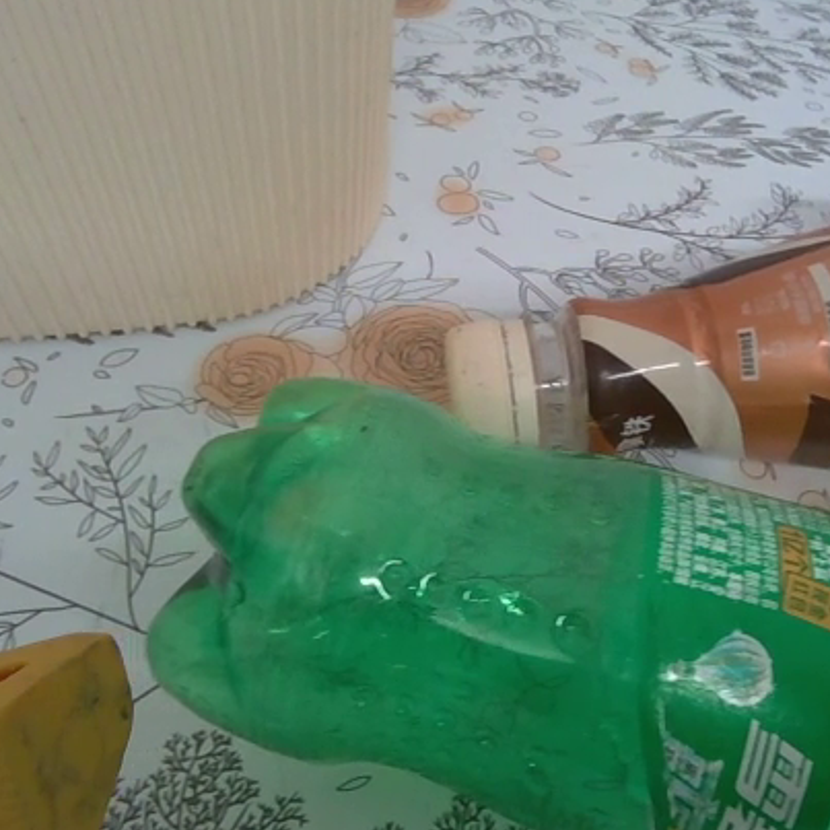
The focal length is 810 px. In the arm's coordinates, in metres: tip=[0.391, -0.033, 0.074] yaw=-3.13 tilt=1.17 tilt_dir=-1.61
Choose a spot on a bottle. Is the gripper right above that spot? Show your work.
Bottle: at (649, 662)
Spot straight below the gripper: (500, 730)
Error right in the image ≈ 0.019 m
Error up in the image ≈ 0.006 m
Image right, in the arm's axes = (cos(yaw), sin(yaw)) = (cos(-3.13), sin(-3.13)) = (-1.000, -0.012)
Image up, in the arm's axes = (-sin(yaw), cos(yaw)) = (0.012, -1.000)
Move = error right · image right + error up · image up = 0.019 · (-1.000, -0.012) + 0.006 · (0.012, -1.000) = (-0.019, -0.006) m
Target = tip + move = (0.391, -0.033) + (-0.019, -0.006) = (0.372, -0.039) m
Distance to move = √((-0.019)² + (-0.006)²) = 0.01992 m
Lined up (within 0.02 m)? 0.01992 < 0.02, so yes
